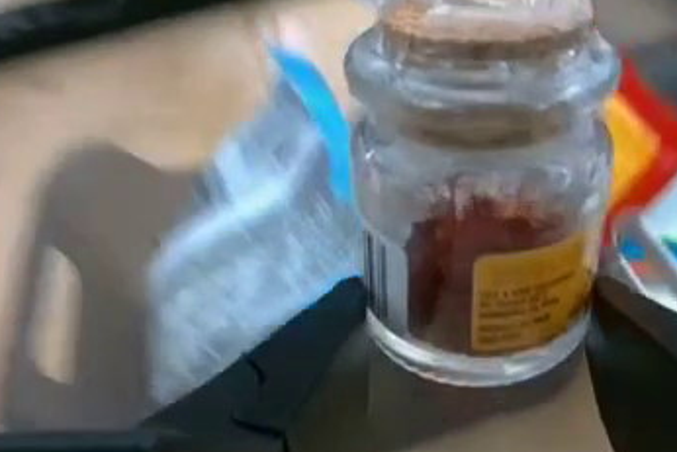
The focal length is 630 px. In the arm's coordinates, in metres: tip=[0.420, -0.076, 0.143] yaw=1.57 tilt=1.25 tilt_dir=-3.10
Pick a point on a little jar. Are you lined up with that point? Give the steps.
Little jar: pixel (474, 173)
Going straight down, the gripper lands at: (475, 303)
Offset right in the picture ≈ 0.002 m
Offset up in the picture ≈ -0.013 m (as if seen from straight overhead; perspective puts the point's pixel above the landing spot)
Picture right, in the arm's axes = (cos(yaw), sin(yaw)) = (cos(1.57), sin(1.57)) = (0.001, 1.000)
Picture up, in the arm's axes = (-sin(yaw), cos(yaw)) = (-1.000, 0.001)
Move = offset right × picture right + offset up × picture up = 0.002 × (0.001, 1.000) + (-0.013) × (-1.000, 0.001) = (0.013, 0.002) m
Goal = tip + move = (0.420, -0.076) + (0.013, 0.002) = (0.433, -0.074) m
Length of the move = √(0.013² + 0.002²) = 0.013 m
Lined up (within 0.02 m)? 0.013 < 0.02, so yes
